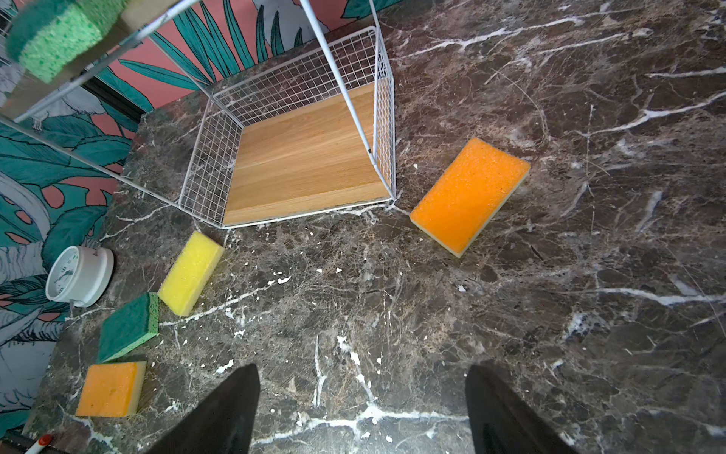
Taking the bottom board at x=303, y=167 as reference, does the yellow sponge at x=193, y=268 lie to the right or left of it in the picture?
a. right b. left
b.
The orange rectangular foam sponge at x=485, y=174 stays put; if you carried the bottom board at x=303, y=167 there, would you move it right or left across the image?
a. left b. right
b.
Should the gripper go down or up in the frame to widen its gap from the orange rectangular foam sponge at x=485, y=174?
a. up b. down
b.
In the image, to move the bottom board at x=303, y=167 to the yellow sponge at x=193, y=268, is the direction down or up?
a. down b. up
a.
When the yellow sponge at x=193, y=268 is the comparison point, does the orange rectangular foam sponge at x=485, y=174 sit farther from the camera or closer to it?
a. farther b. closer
b.
